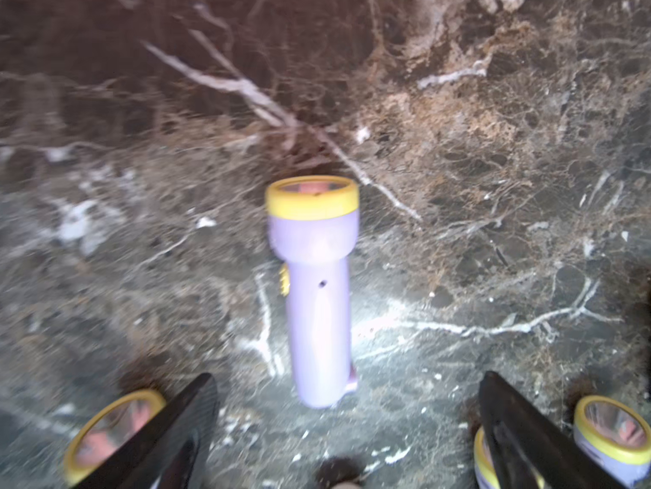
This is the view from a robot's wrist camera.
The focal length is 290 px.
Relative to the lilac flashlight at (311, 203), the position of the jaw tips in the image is lower.
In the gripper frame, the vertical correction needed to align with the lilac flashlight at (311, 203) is 3.8 cm up.
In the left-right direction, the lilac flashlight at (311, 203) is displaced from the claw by 1.5 cm to the left.
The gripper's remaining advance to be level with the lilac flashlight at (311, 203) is 5.4 cm.
